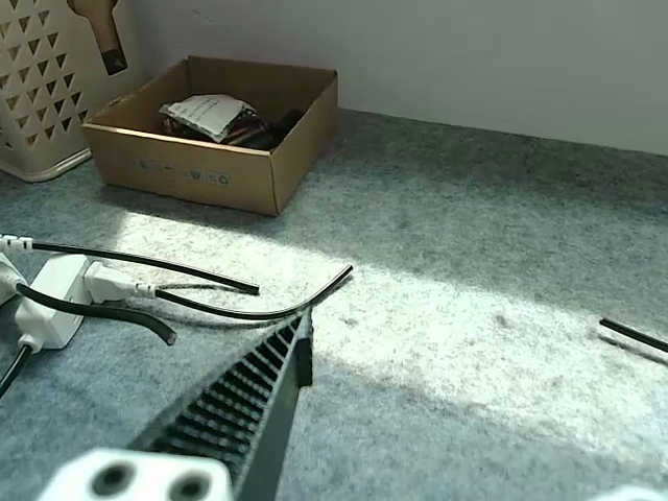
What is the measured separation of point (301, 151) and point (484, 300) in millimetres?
172

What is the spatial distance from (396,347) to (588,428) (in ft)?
0.307

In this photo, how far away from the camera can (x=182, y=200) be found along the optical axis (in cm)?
35.4

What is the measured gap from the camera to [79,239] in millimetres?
321

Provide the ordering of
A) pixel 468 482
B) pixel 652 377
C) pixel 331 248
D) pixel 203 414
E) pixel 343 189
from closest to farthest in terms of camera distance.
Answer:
pixel 203 414 → pixel 468 482 → pixel 652 377 → pixel 331 248 → pixel 343 189

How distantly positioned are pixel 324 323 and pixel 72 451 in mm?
132

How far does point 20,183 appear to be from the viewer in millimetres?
377

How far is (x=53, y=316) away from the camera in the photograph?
0.244 metres

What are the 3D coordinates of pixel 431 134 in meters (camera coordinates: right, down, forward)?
(0.089, -0.105, 0.427)

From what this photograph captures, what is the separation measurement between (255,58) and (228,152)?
19.9 centimetres

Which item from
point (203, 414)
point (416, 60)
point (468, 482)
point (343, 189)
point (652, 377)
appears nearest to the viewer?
point (203, 414)

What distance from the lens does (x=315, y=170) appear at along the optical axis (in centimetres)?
38.1

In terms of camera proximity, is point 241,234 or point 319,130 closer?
point 241,234

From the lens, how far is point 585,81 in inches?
15.02

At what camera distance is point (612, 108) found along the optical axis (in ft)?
1.266

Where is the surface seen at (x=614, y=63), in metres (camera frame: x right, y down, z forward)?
(0.218, -0.145, 0.366)

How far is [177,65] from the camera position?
0.430m

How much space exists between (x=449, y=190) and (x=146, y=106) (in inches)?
10.12

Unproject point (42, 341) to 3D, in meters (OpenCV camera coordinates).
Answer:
(-0.151, 0.048, 0.246)

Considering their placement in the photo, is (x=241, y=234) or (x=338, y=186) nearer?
(x=241, y=234)

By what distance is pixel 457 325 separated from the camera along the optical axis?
259 mm

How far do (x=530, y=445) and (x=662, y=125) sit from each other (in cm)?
30.9

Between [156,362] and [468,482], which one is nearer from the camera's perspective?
[468,482]
